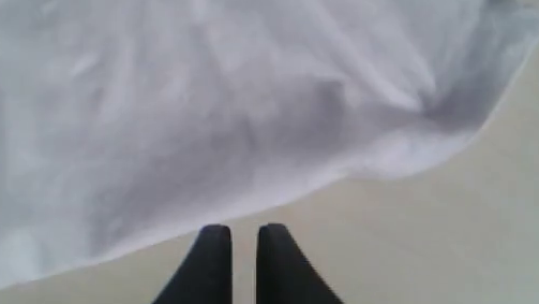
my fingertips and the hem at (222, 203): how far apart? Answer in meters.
~0.109m.
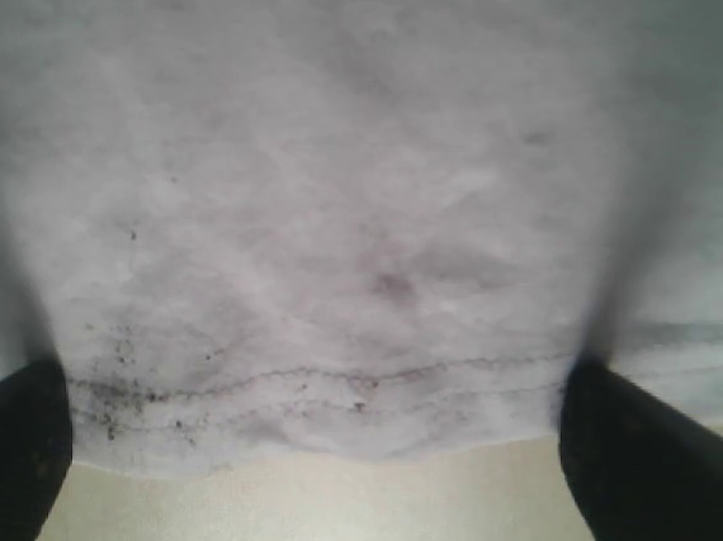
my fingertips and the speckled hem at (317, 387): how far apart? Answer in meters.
~0.005m.
